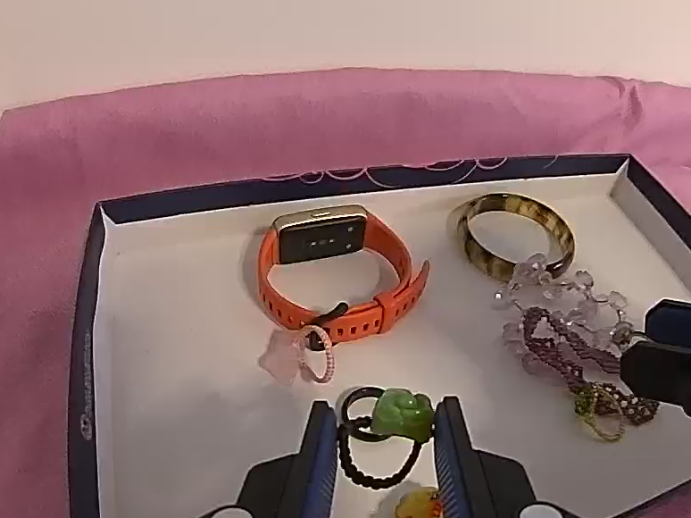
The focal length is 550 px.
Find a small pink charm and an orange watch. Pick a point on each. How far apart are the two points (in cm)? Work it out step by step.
Small pink charm: pixel (285, 360), depth ≈ 20.4 cm
Orange watch: pixel (314, 235), depth ≈ 24.0 cm
Offset in the image plane ≈ 5.0 cm
Depth offset = 24.0 − 20.4 = 3.6 cm
Straight-line distance = √(offset in the image plane² + depth offset²) = √(5.0² + 3.6²) = 6.2 cm
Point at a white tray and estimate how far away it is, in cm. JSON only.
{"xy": [176, 408], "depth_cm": 18.9}
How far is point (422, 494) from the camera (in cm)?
16.8
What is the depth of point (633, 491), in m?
0.183
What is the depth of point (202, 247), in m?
0.246
